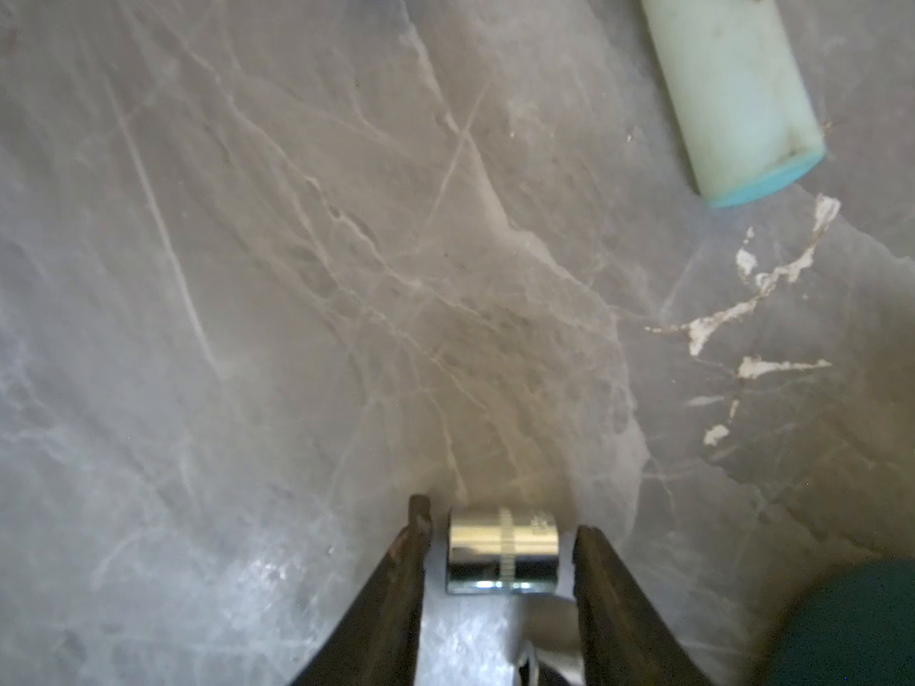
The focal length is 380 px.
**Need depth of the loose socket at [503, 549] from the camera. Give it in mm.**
Roughly 90 mm

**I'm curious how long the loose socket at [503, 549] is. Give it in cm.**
Roughly 2.6 cm

